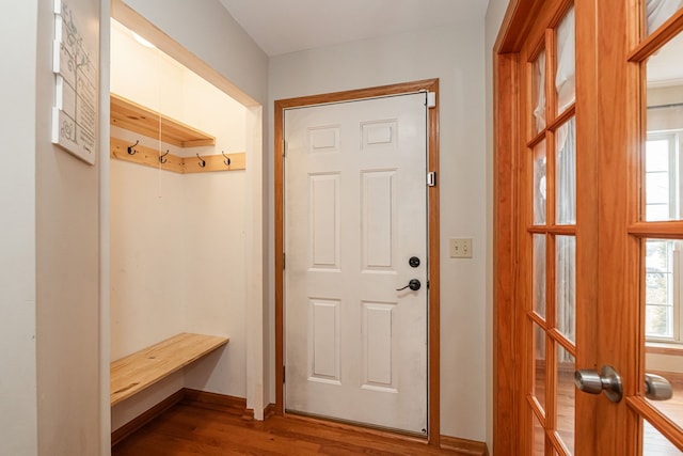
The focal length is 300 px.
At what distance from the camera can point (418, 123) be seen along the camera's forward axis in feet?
5.86

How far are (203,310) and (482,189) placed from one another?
6.82ft

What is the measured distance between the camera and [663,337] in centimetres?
55

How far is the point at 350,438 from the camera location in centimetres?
181

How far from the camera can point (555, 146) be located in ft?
3.22

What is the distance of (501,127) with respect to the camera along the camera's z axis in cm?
138

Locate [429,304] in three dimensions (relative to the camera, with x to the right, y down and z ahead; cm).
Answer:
(52, 45, 177)

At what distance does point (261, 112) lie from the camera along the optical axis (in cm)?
200

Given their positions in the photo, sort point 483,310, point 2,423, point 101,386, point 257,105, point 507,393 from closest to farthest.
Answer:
point 2,423 < point 101,386 < point 507,393 < point 483,310 < point 257,105

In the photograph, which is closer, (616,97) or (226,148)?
(616,97)

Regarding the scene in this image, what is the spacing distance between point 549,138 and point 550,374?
80 cm

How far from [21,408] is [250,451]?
4.28 feet

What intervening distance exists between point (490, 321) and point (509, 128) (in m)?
0.95

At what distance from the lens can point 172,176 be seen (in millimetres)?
2178

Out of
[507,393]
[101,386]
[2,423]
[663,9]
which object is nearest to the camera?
[663,9]

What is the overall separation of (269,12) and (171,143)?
1.12 m

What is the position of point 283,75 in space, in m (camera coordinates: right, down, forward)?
(-0.40, -1.05, 2.06)

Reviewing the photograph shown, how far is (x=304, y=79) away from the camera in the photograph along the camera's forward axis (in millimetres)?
2014

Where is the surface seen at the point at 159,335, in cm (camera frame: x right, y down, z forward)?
(-126, 75, 207)

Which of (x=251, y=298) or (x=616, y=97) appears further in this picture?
(x=251, y=298)

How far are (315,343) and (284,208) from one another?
923 millimetres

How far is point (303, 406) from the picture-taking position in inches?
78.8
